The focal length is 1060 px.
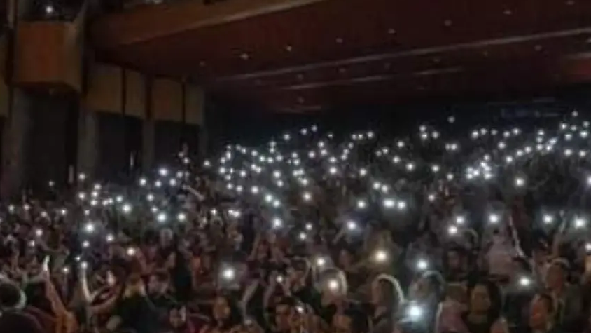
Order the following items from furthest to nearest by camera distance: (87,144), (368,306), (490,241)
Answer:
(87,144) > (490,241) > (368,306)

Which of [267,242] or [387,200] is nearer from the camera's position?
[267,242]

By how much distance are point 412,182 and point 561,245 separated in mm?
6980

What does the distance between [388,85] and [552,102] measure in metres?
3.62

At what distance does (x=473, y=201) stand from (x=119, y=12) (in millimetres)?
13160

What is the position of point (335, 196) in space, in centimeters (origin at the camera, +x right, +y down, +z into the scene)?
(48, 37, 1356)

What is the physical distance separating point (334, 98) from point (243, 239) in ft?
55.3

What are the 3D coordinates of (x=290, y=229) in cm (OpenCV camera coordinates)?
(-6, 64, 1088)

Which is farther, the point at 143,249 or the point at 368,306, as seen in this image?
the point at 143,249

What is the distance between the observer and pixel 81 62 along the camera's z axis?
2331 cm

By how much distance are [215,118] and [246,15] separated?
8.16m

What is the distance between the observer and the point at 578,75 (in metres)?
23.0

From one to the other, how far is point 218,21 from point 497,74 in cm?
643

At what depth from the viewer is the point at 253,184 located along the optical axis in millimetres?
18160

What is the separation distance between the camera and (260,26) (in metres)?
20.6

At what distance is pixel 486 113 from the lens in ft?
83.6

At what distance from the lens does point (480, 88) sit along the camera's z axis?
25063 millimetres

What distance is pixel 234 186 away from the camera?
18119mm

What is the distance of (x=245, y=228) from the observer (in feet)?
36.7

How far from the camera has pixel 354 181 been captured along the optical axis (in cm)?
1498

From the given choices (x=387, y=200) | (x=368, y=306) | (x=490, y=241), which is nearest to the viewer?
(x=368, y=306)

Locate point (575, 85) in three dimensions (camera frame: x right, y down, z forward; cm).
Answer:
(603, -177, 2411)

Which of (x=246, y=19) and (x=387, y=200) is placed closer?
(x=387, y=200)
